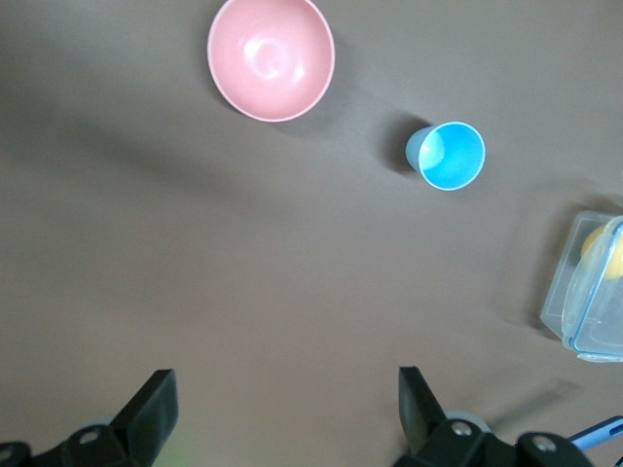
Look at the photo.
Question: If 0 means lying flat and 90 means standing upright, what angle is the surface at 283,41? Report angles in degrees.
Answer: 16

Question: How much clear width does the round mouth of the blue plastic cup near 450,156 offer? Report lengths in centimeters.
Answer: 6.8

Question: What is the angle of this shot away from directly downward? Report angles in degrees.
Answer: 19

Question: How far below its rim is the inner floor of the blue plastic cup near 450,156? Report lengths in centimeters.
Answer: 7.5

